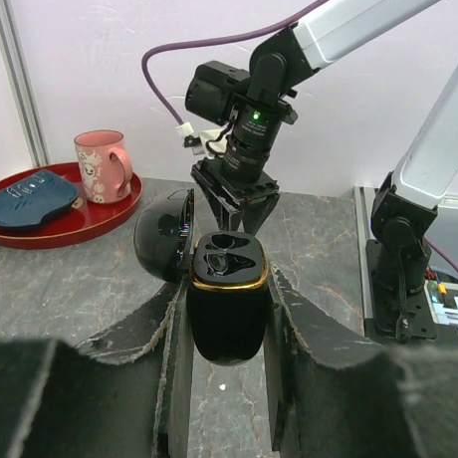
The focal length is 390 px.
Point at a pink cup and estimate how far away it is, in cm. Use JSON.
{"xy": [103, 157], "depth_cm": 67.7}
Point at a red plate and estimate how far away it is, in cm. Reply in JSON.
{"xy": [87, 220], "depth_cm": 68.4}
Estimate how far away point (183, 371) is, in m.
0.096
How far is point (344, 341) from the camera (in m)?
0.079
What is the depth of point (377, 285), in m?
0.531
